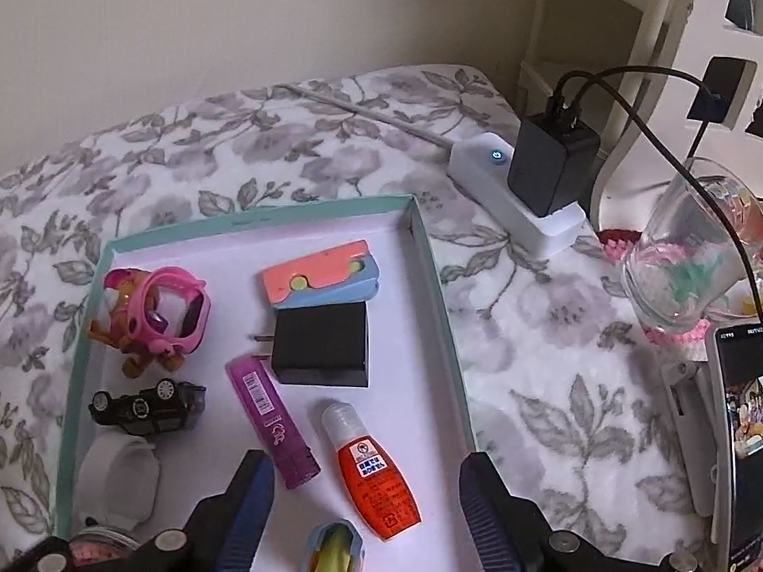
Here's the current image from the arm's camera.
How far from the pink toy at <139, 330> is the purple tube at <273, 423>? That's roughly 8.9 centimetres.
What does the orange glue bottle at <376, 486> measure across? Best guess: 2.5 centimetres.
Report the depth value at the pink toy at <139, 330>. Somewhere near 20.6 centimetres.
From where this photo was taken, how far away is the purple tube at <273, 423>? It's about 22.0 centimetres away.
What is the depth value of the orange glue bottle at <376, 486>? Estimated at 19.5 centimetres.
